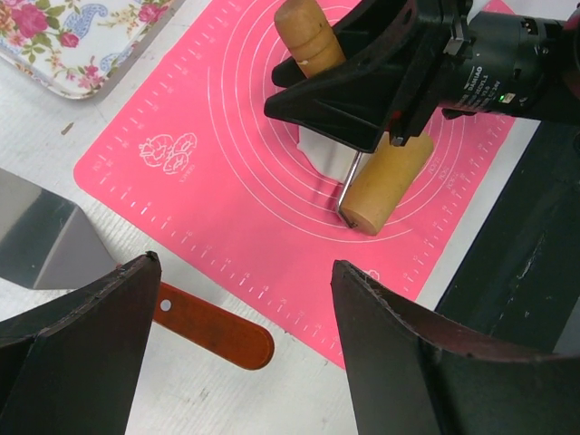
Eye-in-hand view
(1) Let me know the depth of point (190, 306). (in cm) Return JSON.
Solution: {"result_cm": 23.4}
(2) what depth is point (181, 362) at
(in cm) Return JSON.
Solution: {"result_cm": 29.9}
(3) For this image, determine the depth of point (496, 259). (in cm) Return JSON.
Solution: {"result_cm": 39.6}
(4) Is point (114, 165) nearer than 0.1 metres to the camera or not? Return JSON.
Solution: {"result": false}
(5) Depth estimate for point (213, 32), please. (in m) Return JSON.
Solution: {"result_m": 0.328}
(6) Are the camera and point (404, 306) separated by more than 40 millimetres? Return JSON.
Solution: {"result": true}
